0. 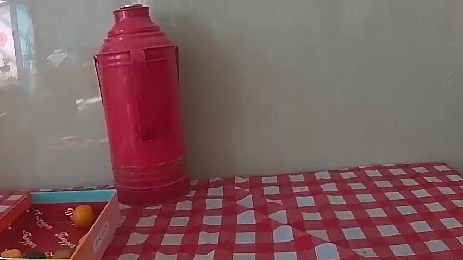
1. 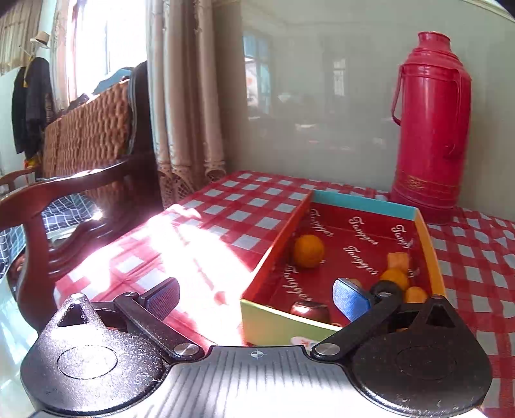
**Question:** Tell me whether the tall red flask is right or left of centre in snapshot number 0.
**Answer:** left

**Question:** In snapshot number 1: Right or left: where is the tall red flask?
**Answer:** right

